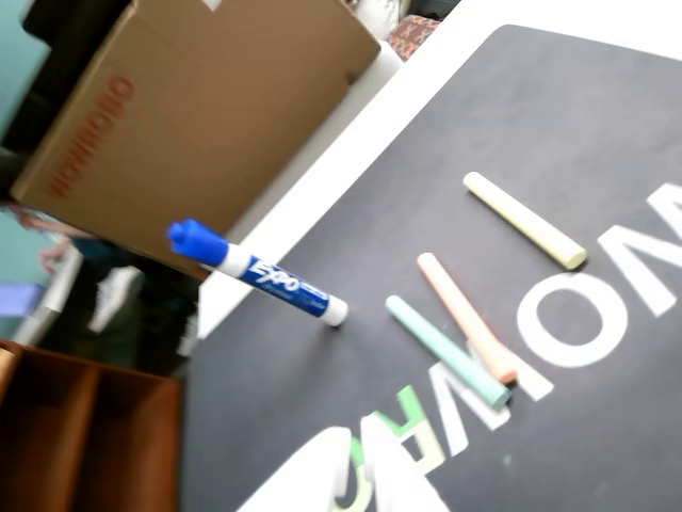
Measured in 3D, the distance from the cardboard box near (204, 118) to the spot at pixel (279, 467) is 372 mm.
A string stretched from the spot at pixel (668, 303) to the spot at pixel (338, 404) would measure 162 mm.
Out of the spot at pixel (122, 88) and the spot at pixel (463, 85), the one further from the camera is the spot at pixel (122, 88).
Of the spot at pixel (338, 404) and the cardboard box near (204, 118), the one farther from the camera is the cardboard box near (204, 118).
The real-world distance between the spot at pixel (463, 85) and the spot at pixel (90, 301) is approximately 1964 mm.
In camera coordinates, the spot at pixel (279, 467) has a depth of 229 mm.
When the spot at pixel (668, 303) and the spot at pixel (90, 301) are compared by camera distance, the farther is the spot at pixel (90, 301).
